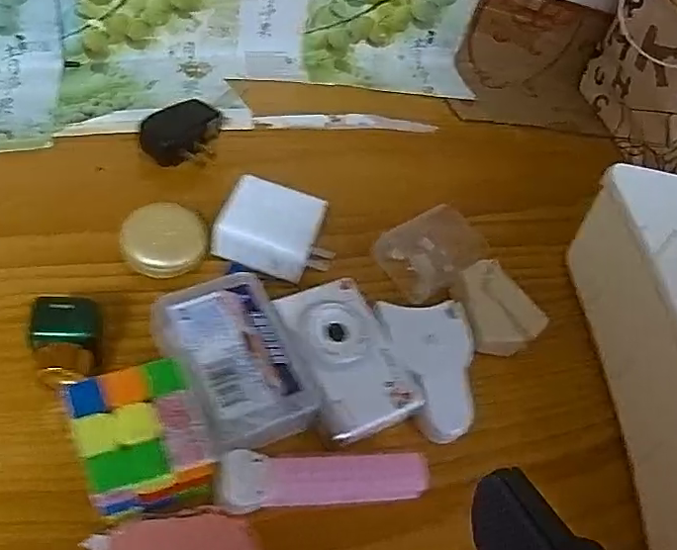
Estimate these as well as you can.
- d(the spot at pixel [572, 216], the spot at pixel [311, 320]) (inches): 10.6
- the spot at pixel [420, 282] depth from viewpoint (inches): 14.7
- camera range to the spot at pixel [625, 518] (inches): 13.0
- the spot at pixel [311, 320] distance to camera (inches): 13.3
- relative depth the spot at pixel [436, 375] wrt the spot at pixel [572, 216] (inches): -5.7
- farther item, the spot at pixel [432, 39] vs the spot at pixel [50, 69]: spot at pixel [432, 39]
